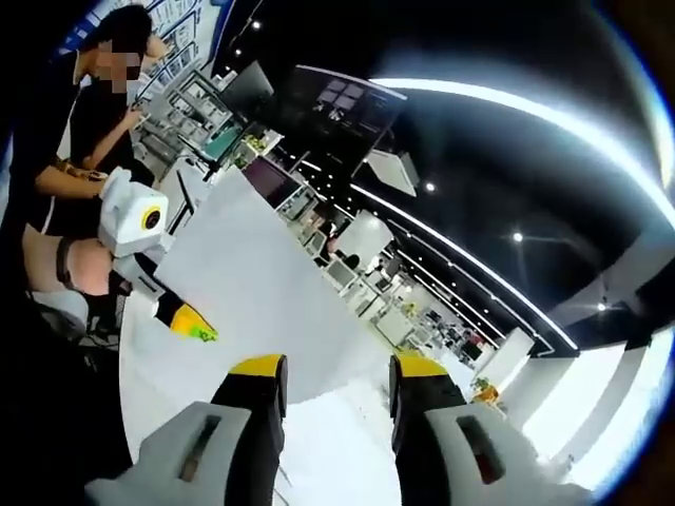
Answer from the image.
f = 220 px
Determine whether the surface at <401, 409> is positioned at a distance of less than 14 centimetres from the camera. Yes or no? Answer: Yes
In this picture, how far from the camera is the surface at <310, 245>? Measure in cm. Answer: Roughly 404.7 centimetres from the viewpoint.
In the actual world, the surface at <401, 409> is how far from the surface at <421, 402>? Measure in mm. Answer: Approximately 8 millimetres.
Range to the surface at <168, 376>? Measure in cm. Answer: Around 22.2 centimetres.
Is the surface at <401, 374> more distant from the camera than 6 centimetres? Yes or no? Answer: Yes
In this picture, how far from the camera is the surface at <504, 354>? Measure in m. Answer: Its depth is about 3.895 metres.
